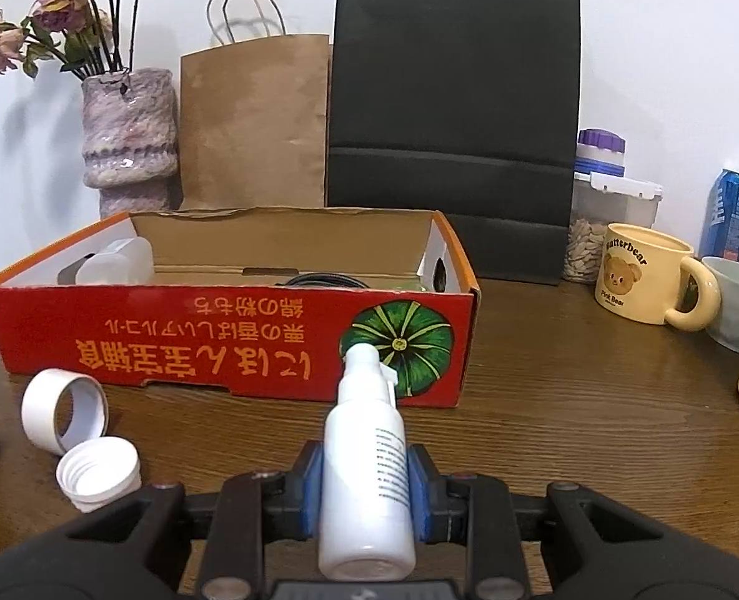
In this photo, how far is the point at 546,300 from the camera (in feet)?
1.42

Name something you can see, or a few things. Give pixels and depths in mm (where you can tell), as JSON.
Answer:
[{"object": "tape roll", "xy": [65, 409]}, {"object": "bear mug", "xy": [651, 284], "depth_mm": 374}, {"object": "red cardboard box", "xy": [233, 343], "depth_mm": 245}, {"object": "brown paper bag", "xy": [255, 125], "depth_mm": 513}, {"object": "black bag", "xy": [455, 131], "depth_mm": 442}, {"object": "white spray bottle", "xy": [368, 456], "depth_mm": 119}]

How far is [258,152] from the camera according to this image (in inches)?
20.41

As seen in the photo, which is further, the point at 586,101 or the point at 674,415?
the point at 586,101

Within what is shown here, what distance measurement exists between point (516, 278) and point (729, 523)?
346 mm

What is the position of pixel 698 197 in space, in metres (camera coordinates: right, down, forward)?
(0.454, -0.154, 0.516)

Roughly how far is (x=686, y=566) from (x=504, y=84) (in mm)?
455

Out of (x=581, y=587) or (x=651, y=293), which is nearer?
(x=581, y=587)

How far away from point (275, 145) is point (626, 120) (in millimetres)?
441

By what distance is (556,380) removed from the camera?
29.1cm

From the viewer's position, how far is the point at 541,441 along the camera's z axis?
0.23 meters

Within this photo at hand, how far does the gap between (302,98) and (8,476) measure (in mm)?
472

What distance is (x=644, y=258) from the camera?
1.217 feet

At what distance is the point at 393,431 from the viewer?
0.433ft

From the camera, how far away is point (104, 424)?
21.3 centimetres

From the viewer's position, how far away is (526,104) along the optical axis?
1.370 ft

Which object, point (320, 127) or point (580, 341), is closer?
point (580, 341)

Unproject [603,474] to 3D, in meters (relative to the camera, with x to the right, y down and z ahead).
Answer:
(0.121, 0.087, 0.204)
